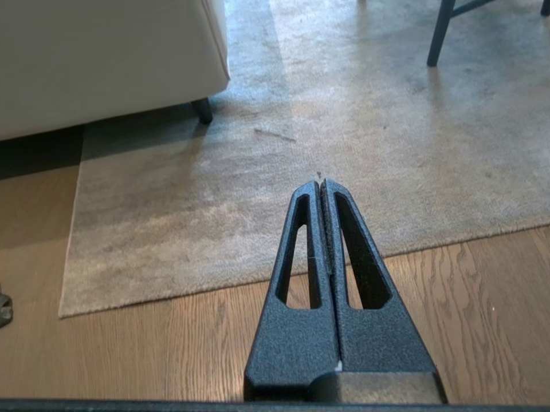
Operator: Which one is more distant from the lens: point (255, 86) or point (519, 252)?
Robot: point (255, 86)
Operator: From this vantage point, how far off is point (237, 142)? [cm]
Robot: 93 cm
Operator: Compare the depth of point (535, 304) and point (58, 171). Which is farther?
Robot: point (58, 171)
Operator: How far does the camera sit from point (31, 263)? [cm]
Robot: 86 cm
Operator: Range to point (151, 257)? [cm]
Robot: 80 cm
